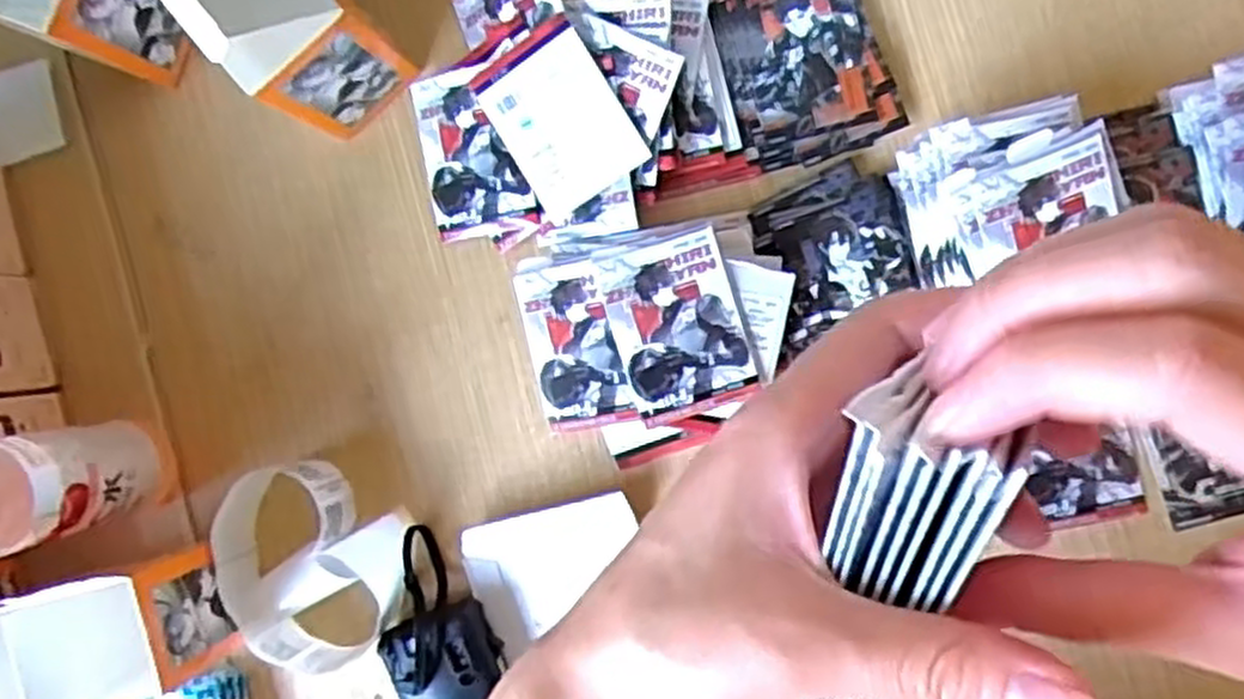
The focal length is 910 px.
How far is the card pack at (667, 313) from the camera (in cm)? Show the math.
Edges: (648, 241), (703, 411)
Actual size: about 10.6 cm
Apparent size = sqrt((703 - 648)^2 + (411 - 241)^2) = 179 px
Depth = focal length * actual size / apparent size = 910 * 10.6 / 179 = 53.9 cm
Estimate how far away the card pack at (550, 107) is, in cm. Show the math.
Edges: (517, 47), (606, 190)
Actual size: about 10.4 cm
Apparent size = sqrt((606 - 517)^2 + (190 - 47)^2) = 168 px
Depth = focal length * actual size / apparent size = 910 * 10.4 / 168 = 56.3 cm
